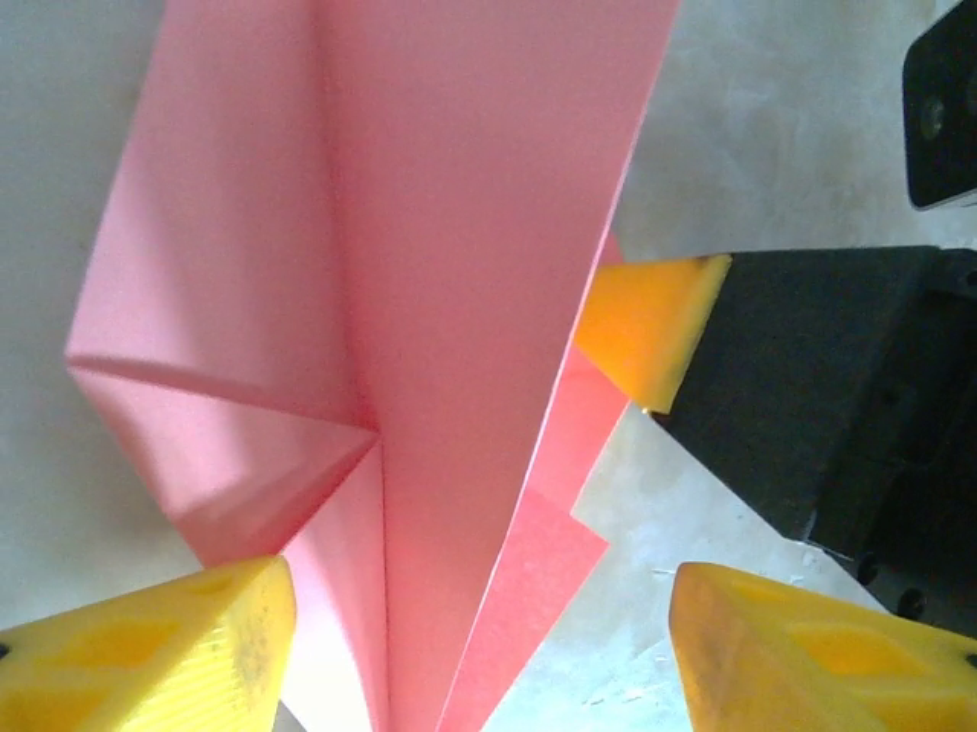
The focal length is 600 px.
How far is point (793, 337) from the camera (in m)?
0.11
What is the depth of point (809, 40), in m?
0.19
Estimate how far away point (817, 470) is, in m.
0.11
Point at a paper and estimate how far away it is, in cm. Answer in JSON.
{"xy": [269, 252], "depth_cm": 10.6}
